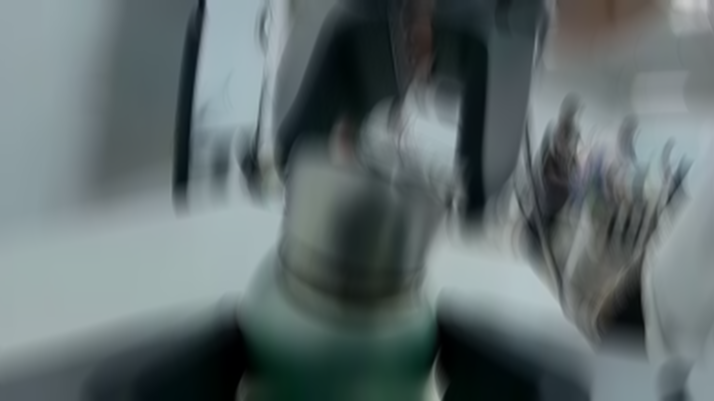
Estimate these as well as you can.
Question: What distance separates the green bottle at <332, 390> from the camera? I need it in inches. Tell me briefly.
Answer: Estimated at 2.4in.

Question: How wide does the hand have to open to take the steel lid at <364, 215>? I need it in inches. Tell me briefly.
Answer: Best guess: 1.6in.

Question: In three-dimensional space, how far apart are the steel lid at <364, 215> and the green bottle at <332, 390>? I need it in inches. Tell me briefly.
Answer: Around 1.9in.

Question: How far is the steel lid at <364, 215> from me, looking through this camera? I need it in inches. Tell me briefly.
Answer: I'd say 2.5in.

